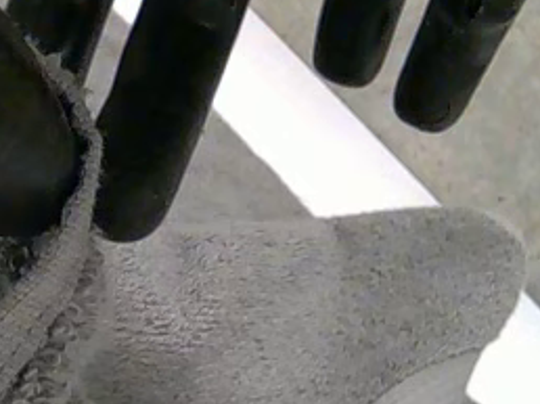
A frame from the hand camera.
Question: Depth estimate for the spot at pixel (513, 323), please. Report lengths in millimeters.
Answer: Seen from the camera, the spot at pixel (513, 323) lies at a depth of 632 millimeters.

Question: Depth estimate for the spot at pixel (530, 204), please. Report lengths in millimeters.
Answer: Seen from the camera, the spot at pixel (530, 204) lies at a depth of 727 millimeters.

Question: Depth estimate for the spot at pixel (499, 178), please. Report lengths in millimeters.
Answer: Seen from the camera, the spot at pixel (499, 178) lies at a depth of 745 millimeters.

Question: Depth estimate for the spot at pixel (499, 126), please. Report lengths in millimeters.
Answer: Seen from the camera, the spot at pixel (499, 126) lies at a depth of 751 millimeters.

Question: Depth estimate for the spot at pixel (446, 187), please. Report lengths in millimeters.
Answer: Seen from the camera, the spot at pixel (446, 187) lies at a depth of 769 millimeters.

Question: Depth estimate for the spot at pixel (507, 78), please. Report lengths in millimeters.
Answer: Seen from the camera, the spot at pixel (507, 78) lies at a depth of 754 millimeters.

